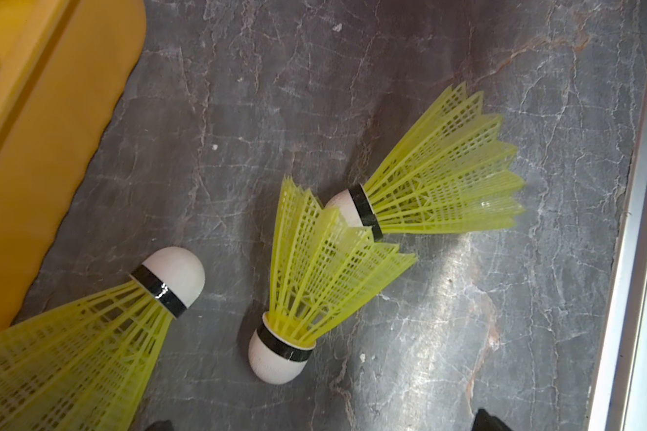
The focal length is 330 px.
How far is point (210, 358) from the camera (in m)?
0.158
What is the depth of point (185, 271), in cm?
14.1
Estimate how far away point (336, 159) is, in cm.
17.8
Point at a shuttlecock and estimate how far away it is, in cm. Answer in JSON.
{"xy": [59, 374], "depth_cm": 10.6}
